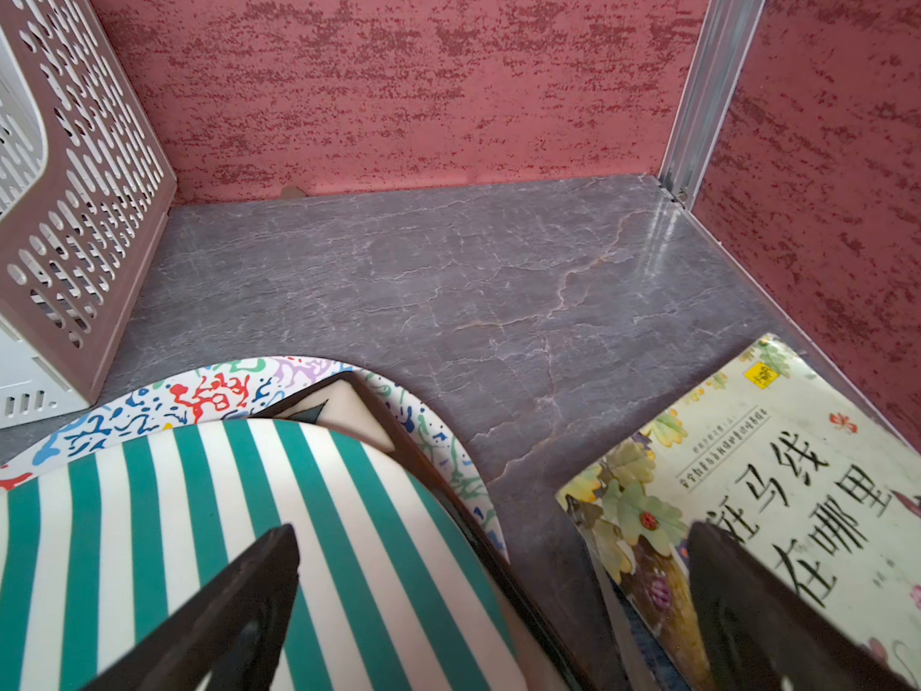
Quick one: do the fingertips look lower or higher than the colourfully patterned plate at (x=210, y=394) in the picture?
Lower.
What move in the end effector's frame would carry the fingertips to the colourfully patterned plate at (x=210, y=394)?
0.154 m to the left, then 0.051 m down, then 0.122 m forward.
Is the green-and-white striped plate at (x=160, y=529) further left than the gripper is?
Yes.
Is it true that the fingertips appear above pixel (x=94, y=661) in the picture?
Yes.
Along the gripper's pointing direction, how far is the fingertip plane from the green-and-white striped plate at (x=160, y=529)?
Roughly 0.047 m.
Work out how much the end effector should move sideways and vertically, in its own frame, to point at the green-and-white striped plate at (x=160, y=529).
0.130 m to the left, then 0.056 m down.
